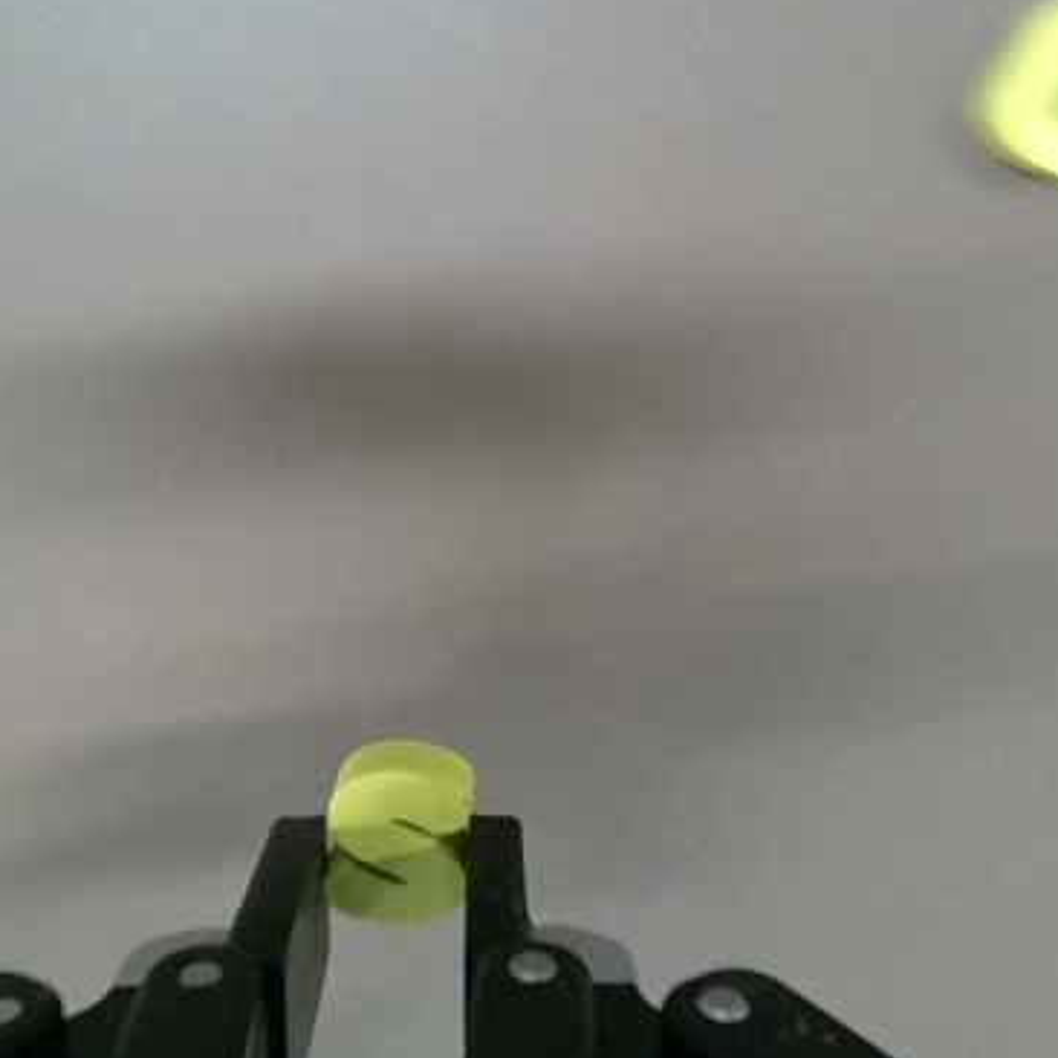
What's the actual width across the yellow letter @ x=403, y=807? 0.018 metres.
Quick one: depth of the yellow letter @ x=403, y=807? 0.146 metres.
